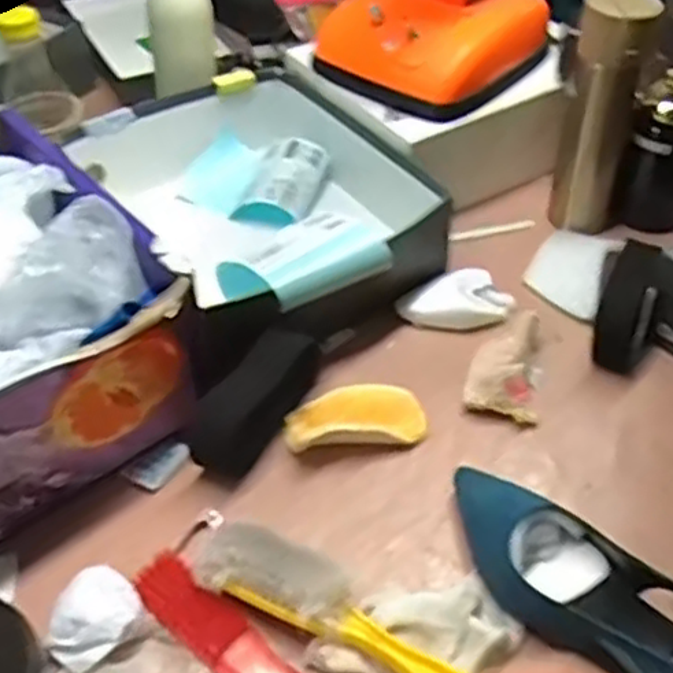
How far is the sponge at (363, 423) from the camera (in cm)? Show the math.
Endpoints: (285, 422), (425, 413)
Real size ≈ 10.7 cm
Size in pixels = √((425 − 285)² + (422 − 413)²) = 140 px
Focal length ≈ 860 px
Depth = focal length × real size / size in pixels = 860 × 10.7 / 140 = 65.7 cm
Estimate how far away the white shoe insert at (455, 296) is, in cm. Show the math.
Endpoints: (406, 322), (506, 292)
Real size ≈ 9.3 cm
Size in pixels = √((506 − 406)² + (322 − 292)²) = 104 px
Depth = focal length × real size / size in pixels = 860 × 9.3 / 104 = 76.9 cm
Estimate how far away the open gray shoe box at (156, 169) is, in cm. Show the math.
Endpoints: (150, 101), (422, 284)
Real size ≈ 31.1 cm
Size in pixels = √((422 − 150)² + (284 − 101)²) = 328 px
Depth = focal length × real size / size in pixels = 860 × 31.1 / 328 = 81.5 cm
